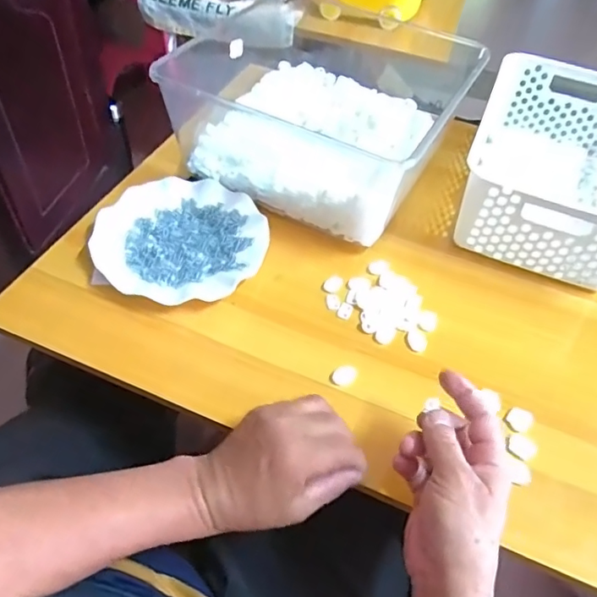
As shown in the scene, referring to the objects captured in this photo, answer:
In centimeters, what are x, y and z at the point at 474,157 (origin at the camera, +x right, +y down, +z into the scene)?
(23.7, -18.9, 69.9)

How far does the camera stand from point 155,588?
0.387 metres

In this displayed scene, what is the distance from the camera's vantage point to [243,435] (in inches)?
15.54

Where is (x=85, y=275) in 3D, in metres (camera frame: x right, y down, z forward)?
(-0.223, -0.024, 0.547)

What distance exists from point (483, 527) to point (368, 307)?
0.258m

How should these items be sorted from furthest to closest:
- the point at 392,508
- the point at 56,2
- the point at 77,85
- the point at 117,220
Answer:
the point at 77,85, the point at 56,2, the point at 117,220, the point at 392,508

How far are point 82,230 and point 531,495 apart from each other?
534mm

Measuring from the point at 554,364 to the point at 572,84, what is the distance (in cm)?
39.3

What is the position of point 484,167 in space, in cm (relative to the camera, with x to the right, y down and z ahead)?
(24.7, -17.4, 69.4)

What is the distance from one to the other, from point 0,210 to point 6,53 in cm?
26.0

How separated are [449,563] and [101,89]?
1.135 meters

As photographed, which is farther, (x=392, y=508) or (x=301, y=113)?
(x=301, y=113)

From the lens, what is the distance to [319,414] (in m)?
0.400

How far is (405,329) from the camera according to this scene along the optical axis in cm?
52.7

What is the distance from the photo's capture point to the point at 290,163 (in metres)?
0.628

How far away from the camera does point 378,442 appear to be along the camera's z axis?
0.457 meters

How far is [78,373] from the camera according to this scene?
1.778 feet

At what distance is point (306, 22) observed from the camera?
98.0 cm

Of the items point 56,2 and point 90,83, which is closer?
point 56,2

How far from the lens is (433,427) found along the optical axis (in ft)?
1.250

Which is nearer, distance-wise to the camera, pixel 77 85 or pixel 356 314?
pixel 356 314

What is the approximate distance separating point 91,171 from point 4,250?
29.8 centimetres

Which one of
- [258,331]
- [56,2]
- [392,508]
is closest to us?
[392,508]
